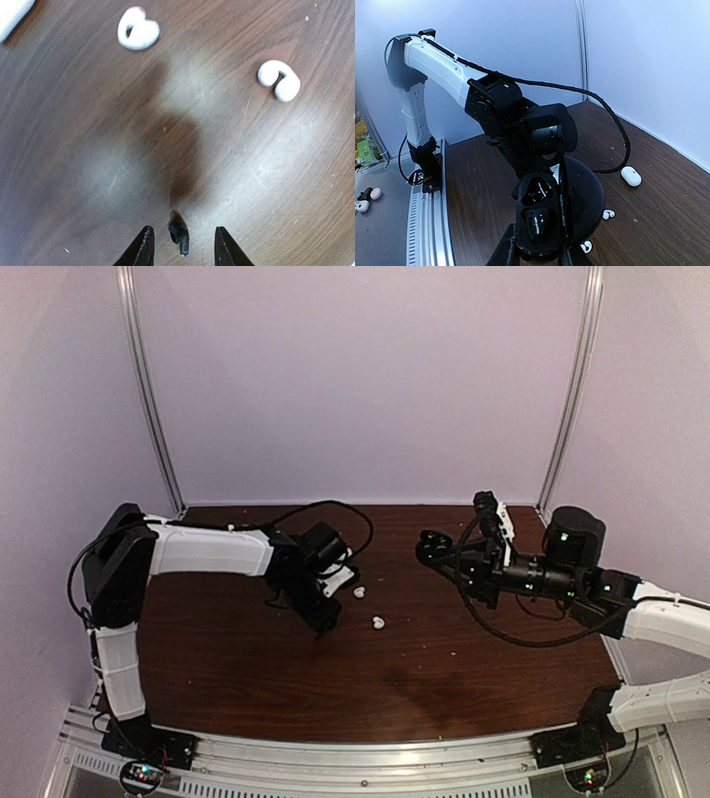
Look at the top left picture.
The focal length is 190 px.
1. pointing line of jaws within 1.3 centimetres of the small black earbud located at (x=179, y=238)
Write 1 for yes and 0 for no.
0
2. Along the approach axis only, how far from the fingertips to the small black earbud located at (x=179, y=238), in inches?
0.6 inches
